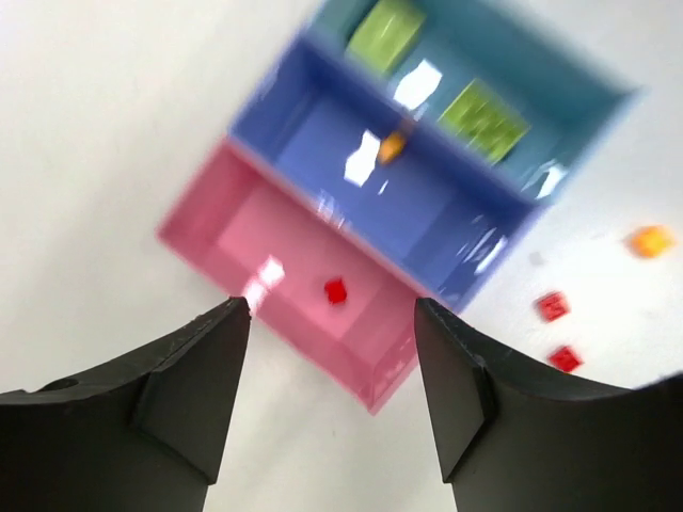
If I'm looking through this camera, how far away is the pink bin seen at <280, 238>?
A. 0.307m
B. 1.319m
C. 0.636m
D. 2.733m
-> A.
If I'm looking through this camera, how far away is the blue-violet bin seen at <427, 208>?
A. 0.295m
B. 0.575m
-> A.
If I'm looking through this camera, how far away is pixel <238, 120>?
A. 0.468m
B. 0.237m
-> B.
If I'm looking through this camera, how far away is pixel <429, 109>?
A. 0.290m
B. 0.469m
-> A.
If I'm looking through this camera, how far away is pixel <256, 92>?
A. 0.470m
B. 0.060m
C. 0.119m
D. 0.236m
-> D.
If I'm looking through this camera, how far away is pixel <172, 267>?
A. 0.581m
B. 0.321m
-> B.
